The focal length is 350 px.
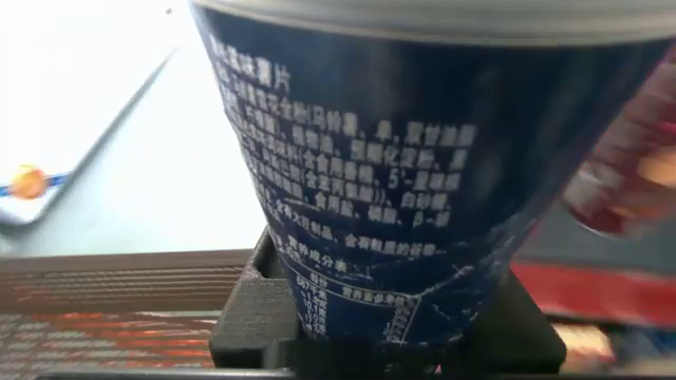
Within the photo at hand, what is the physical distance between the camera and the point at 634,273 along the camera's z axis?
26.2 cm

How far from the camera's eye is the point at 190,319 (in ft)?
1.34

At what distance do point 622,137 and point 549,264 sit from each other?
10.7cm

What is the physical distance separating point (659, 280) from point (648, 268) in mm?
11

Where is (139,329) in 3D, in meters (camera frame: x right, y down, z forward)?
(-0.235, 0.161, 0.407)

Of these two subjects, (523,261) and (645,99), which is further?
(523,261)

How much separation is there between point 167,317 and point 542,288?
401 mm

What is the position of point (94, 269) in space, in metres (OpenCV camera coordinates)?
(-0.271, 0.084, 0.381)

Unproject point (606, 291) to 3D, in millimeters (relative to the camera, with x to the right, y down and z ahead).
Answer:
(212, 77, 270)

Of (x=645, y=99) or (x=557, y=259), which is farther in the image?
(x=557, y=259)

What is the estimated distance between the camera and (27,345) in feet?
1.33

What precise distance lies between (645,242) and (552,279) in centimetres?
7.8

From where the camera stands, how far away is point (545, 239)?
11.16 inches

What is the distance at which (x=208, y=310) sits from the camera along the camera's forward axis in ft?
1.33

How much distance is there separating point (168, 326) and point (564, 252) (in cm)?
41.9

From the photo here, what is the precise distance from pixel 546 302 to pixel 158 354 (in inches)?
15.76

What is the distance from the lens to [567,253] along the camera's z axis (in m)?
0.27

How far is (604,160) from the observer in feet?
0.78

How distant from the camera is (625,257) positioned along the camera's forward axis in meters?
0.27

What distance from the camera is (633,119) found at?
0.683 ft
